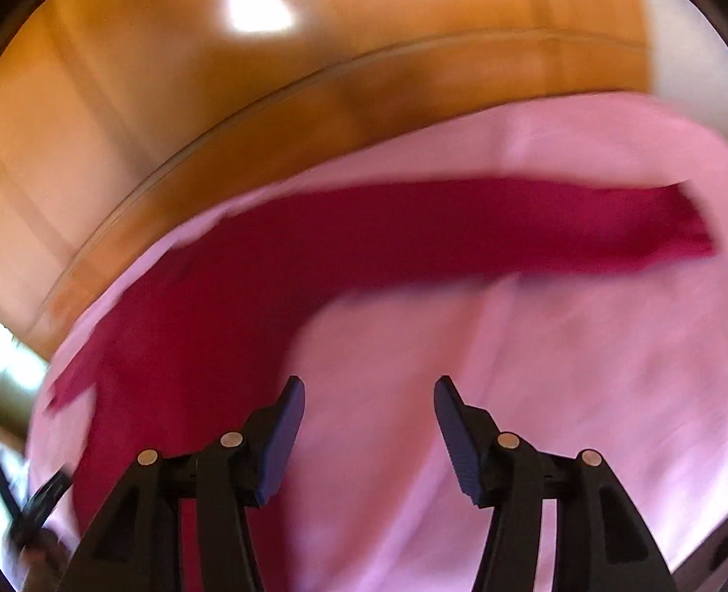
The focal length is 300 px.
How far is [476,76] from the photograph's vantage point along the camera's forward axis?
418 millimetres

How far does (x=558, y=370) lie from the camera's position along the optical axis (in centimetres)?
17.3

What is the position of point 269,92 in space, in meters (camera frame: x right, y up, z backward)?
(-0.177, 0.385, -0.447)

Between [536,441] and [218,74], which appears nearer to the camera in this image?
[536,441]

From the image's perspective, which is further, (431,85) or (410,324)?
(431,85)

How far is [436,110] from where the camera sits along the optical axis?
489 mm

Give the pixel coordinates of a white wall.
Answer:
(697, 43)

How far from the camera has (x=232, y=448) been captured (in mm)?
70

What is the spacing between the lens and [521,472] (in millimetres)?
61

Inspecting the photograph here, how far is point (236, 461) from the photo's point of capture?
0.067 m

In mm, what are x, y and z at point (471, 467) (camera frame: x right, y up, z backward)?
(32, -50, -73)

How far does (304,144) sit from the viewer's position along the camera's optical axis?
1.779 feet

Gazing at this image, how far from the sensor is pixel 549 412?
160 mm

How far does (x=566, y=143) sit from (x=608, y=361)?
0.303m

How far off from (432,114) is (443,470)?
0.580 m

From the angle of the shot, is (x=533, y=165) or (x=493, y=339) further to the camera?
(x=533, y=165)

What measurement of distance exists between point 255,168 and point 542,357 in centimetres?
61.2

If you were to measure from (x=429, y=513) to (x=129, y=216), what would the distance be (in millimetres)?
832
